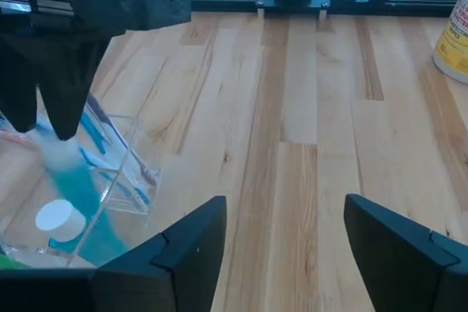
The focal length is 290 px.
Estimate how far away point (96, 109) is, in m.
0.255
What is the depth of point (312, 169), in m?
0.323
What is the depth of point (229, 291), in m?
0.250
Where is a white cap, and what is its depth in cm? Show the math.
Pixel: (59, 220)
Edges: (44, 205), (75, 236)
Size in the image = √((75 − 44)² + (236 − 205)²) = 44 px
Actual size ≈ 2.9 cm
Distance from the camera = focal length × actual size / size in the image = 290 × 2.9 / 44 = 19.1 cm
